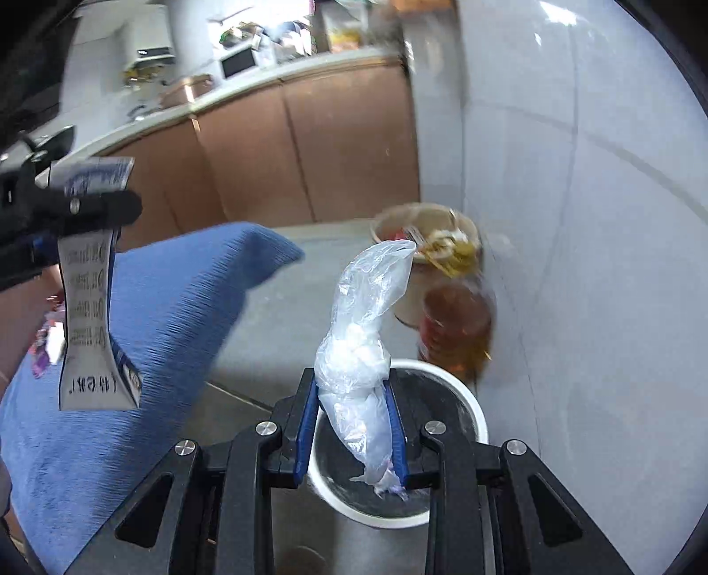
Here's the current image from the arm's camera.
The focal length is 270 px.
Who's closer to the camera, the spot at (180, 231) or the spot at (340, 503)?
the spot at (340, 503)
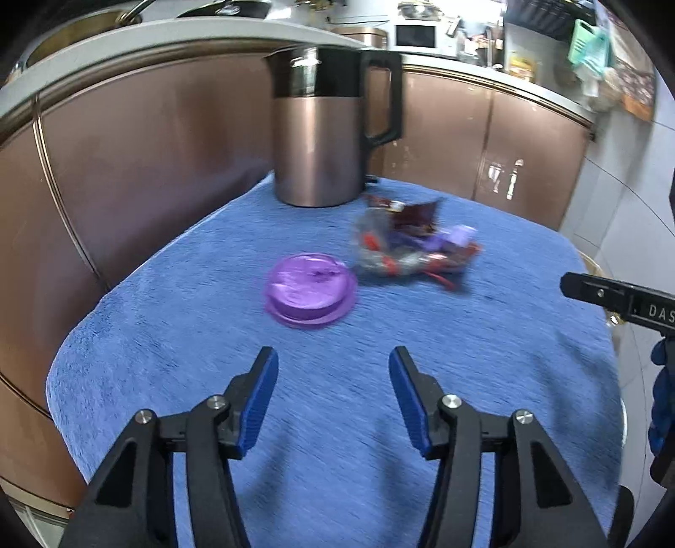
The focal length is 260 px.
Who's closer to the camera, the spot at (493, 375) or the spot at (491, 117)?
the spot at (493, 375)
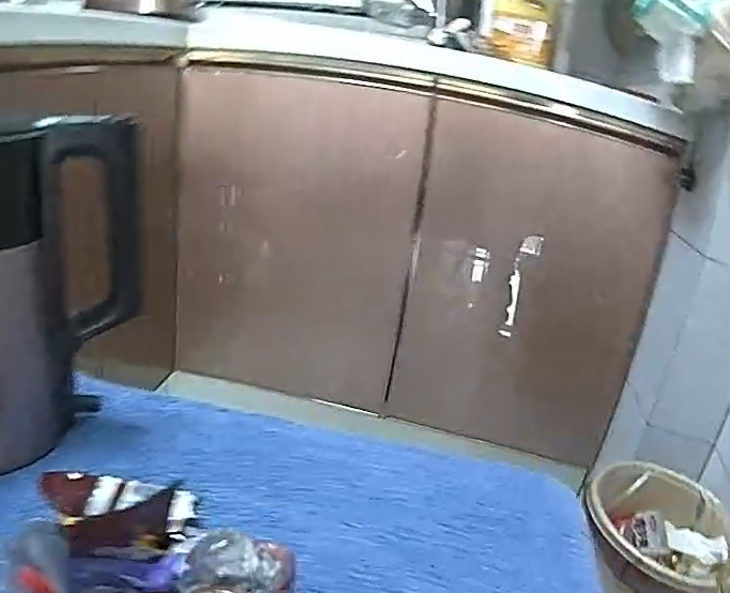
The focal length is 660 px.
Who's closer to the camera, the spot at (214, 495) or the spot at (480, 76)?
the spot at (214, 495)
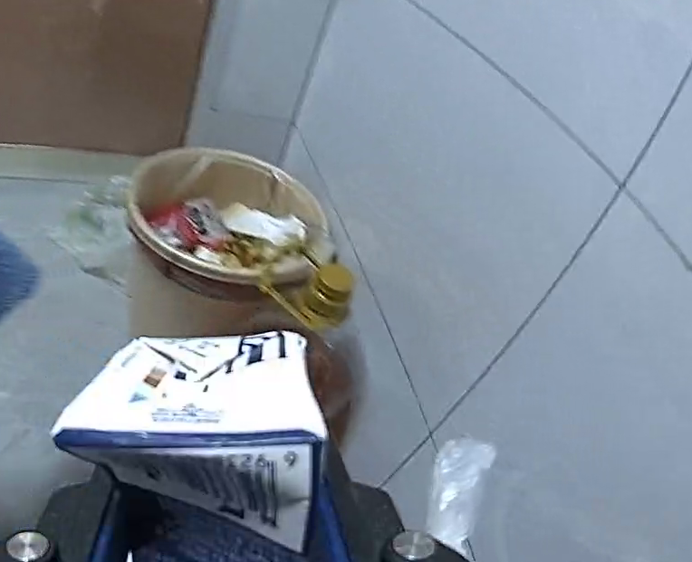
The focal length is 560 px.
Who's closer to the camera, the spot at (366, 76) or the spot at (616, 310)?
the spot at (616, 310)
